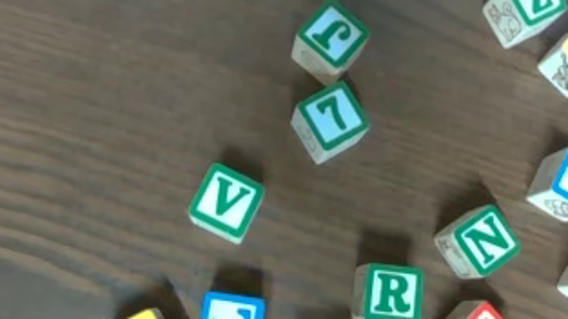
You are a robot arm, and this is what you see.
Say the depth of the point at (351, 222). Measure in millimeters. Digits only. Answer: 332
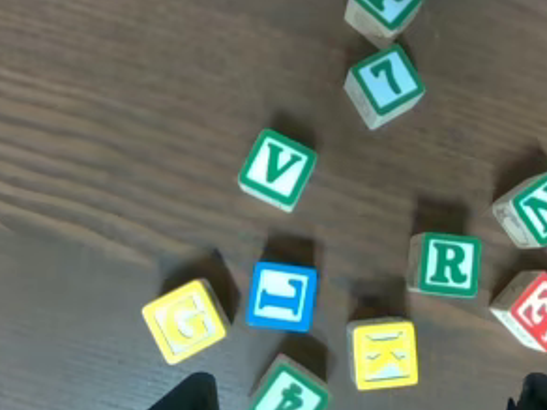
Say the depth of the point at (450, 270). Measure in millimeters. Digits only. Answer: 293
